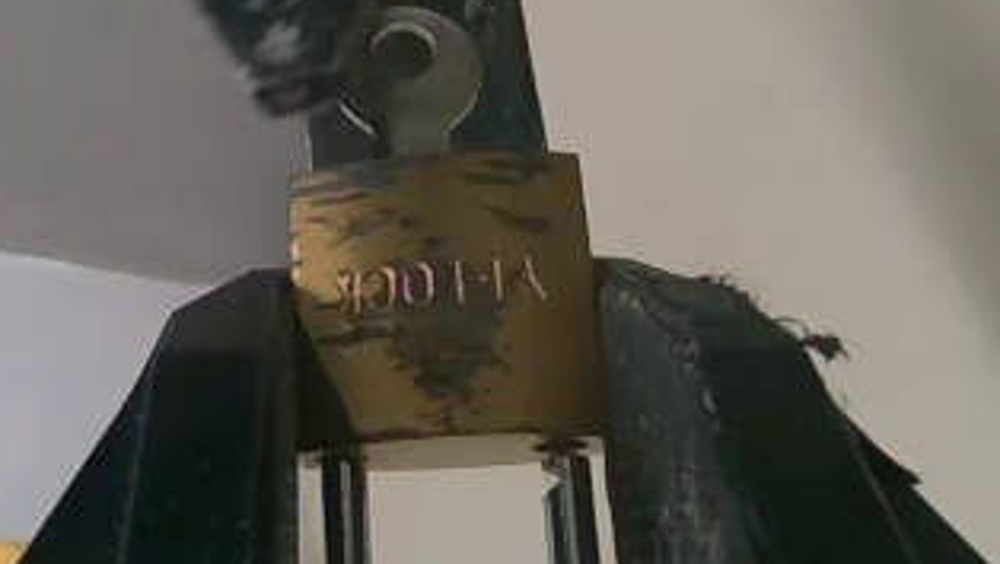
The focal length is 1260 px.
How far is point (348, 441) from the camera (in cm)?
8.9
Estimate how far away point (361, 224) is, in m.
0.095
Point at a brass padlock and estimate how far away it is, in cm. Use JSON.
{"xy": [444, 307], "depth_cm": 9.1}
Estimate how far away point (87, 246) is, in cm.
90.5
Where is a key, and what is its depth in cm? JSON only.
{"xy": [418, 74], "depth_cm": 11.4}
